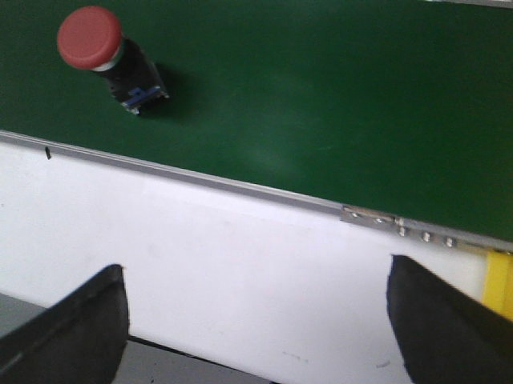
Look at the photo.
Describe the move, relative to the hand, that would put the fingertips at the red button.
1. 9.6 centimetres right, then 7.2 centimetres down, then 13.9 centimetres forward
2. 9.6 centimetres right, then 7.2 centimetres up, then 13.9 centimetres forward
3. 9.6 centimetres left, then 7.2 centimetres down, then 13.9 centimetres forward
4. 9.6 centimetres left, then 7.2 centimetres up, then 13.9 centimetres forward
4
